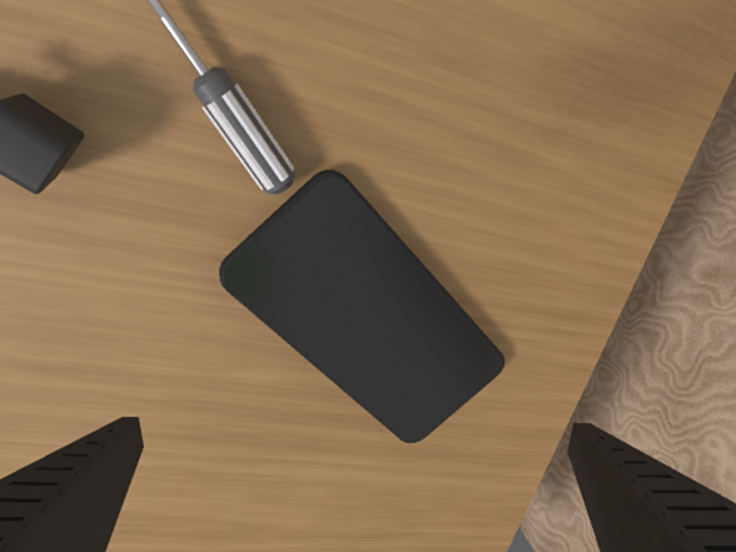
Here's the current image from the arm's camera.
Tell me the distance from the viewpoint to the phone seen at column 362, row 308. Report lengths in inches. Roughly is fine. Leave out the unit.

11

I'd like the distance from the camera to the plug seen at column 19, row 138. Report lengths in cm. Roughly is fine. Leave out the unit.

19

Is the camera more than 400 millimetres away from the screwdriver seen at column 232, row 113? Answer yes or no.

no

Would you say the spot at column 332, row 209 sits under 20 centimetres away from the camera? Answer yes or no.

no

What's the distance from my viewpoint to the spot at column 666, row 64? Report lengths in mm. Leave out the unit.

280

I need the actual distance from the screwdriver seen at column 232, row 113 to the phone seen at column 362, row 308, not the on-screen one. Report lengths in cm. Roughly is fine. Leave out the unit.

11

